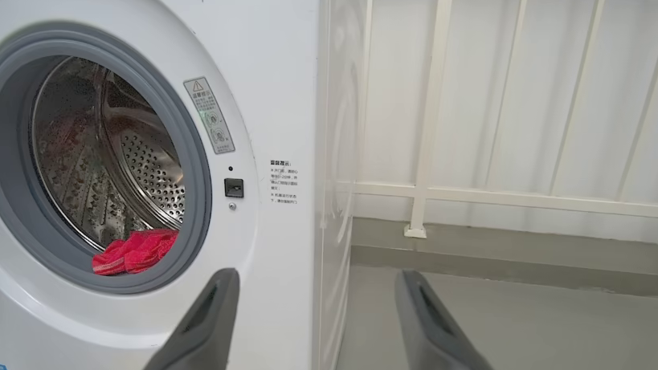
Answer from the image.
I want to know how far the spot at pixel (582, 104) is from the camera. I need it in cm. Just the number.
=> 129.1
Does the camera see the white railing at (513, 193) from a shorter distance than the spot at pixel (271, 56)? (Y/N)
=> N
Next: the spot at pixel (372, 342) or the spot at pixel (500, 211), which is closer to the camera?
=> spot at pixel (372, 342)
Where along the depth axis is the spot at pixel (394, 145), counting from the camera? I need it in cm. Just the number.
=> 144.2
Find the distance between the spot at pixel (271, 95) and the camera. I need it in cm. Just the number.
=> 40.2
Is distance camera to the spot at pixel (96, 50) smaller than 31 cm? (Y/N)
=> N
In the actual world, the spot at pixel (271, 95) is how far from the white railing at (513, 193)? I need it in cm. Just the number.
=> 115.4
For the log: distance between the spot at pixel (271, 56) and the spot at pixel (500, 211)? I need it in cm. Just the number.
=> 128.5
